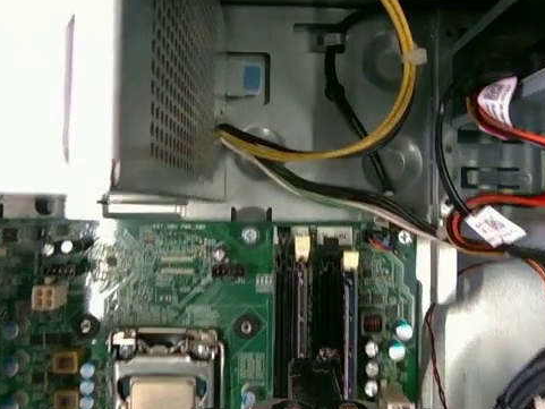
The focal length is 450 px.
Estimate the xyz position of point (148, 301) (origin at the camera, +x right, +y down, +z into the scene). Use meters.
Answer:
(-0.058, 0.046, 0.213)

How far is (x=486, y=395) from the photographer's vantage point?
0.227 metres

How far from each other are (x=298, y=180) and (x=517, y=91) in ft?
0.309

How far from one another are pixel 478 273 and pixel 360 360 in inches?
3.06

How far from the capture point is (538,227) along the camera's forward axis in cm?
13.3

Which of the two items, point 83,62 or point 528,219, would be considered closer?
point 83,62

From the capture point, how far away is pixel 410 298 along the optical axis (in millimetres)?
211

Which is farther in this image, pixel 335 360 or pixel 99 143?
pixel 335 360

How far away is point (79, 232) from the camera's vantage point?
0.700 feet

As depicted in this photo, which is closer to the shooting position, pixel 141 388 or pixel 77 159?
pixel 77 159

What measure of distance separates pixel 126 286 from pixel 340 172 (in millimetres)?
117

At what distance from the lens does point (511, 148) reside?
217 millimetres

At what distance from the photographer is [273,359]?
0.686 feet

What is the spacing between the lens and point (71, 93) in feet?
0.231

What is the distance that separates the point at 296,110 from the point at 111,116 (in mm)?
162

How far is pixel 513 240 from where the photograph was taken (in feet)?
0.473

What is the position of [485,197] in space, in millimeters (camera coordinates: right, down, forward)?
(82, -3, 170)
